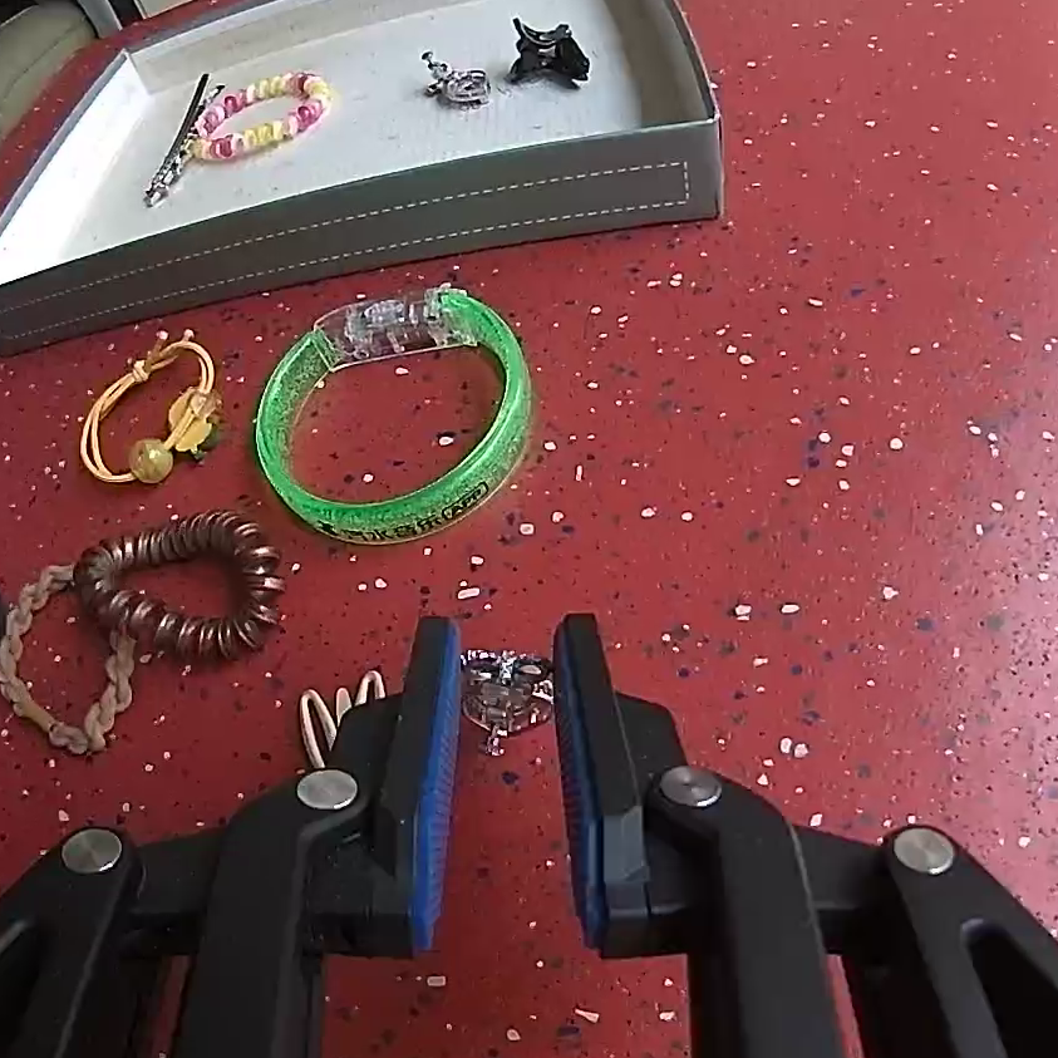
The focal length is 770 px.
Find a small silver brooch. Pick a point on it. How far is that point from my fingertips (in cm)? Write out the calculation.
Where the fingertips would meet: at (507, 659), depth ~ 12.9 cm
Small silver brooch: at (506, 697), depth ~ 12.6 cm
Ahead = object depth - fingertip depth = 12.6 - 12.9 = -0.3 cm
Right of the fingertips ~ 0.0 cm
Down from the fingertips ~ 0.6 cm
Distance = sqrt(ahead**2 + right**2 + down**2) = sqrt((-0.3)**2 + 0.0**2 + 0.6**2) = 0.7 cm
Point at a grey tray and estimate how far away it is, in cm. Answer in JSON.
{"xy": [347, 232], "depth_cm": 23.2}
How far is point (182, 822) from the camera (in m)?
0.157
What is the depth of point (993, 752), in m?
0.127
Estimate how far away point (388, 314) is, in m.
0.212
